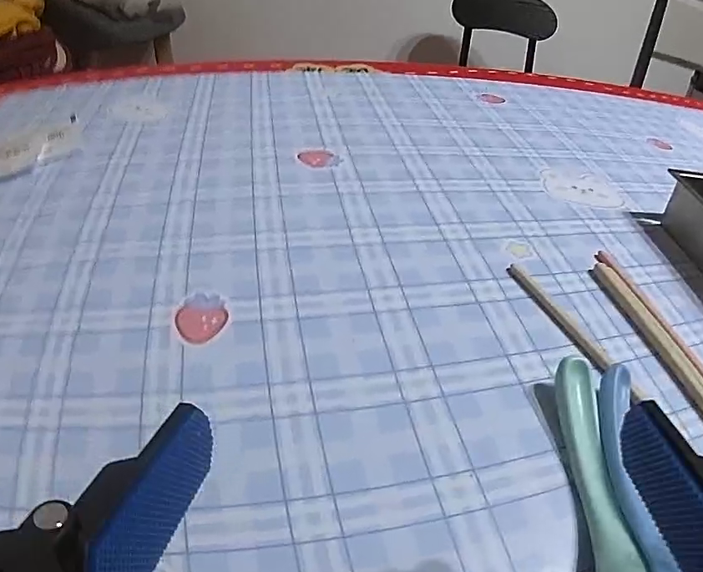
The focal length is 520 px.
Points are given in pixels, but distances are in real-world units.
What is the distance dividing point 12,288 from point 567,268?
11.88 inches

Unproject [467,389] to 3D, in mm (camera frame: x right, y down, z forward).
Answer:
(47, 43, 204)

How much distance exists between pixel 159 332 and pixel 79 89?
0.35m

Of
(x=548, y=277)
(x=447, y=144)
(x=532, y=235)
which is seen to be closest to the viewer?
(x=548, y=277)

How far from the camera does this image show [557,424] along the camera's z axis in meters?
0.19

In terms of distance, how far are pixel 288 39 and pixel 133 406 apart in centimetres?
116.0

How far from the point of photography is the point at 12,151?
1.044 feet

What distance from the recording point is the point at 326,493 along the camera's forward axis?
0.17 metres

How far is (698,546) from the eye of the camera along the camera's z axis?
0.07 metres

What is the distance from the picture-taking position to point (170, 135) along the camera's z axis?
0.35 metres

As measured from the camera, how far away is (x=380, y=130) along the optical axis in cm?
38.4

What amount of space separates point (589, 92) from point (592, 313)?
1.376 ft

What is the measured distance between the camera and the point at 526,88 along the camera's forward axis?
514mm

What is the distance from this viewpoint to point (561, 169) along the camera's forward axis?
1.206 ft

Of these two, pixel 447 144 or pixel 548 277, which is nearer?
pixel 548 277

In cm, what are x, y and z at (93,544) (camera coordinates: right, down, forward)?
(-4.2, 4.1, 6.7)

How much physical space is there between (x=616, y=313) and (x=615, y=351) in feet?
0.10

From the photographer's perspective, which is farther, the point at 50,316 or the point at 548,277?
the point at 548,277

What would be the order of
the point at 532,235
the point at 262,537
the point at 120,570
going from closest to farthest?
the point at 120,570 < the point at 262,537 < the point at 532,235

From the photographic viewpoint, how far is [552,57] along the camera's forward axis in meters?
1.29

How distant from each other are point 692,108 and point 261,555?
0.75 metres

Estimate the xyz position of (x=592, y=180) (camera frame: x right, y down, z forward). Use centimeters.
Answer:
(18.4, -8.1, 35.9)

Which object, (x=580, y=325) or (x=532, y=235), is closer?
(x=580, y=325)
